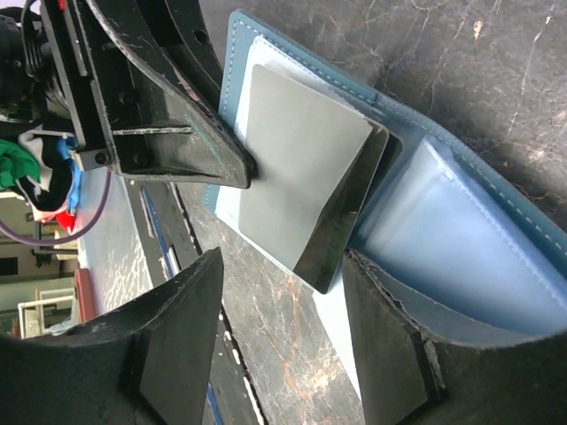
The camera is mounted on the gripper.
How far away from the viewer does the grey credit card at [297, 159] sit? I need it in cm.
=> The camera is 14 centimetres from the grey credit card at [297, 159].
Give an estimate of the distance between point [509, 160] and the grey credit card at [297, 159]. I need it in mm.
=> Approximately 68 millimetres.
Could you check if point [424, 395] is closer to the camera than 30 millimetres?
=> nope
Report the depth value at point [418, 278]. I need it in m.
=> It's 0.12 metres away.
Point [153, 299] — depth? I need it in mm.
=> Point [153, 299] sits about 93 millimetres away.
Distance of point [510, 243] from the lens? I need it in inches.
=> 4 inches.
